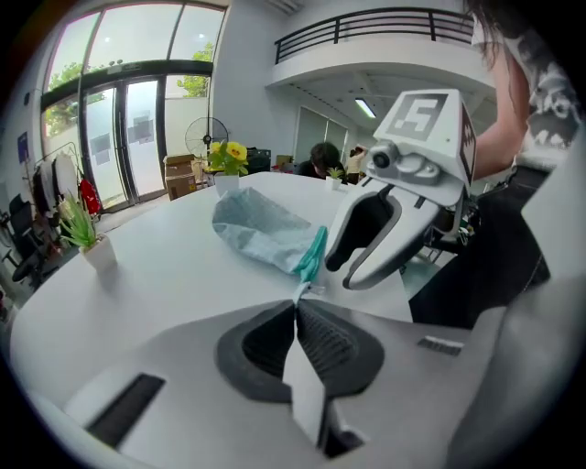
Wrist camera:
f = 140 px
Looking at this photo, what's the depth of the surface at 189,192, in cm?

Its depth is about 195 centimetres.

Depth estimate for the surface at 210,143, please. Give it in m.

Its depth is about 2.10 metres.

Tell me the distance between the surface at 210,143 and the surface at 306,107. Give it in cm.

They're about 296 centimetres apart.

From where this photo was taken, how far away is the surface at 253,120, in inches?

97 inches, roughly.

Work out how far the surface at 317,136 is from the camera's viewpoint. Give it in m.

I'd estimate 4.02 metres.

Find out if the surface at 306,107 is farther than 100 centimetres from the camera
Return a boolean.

True

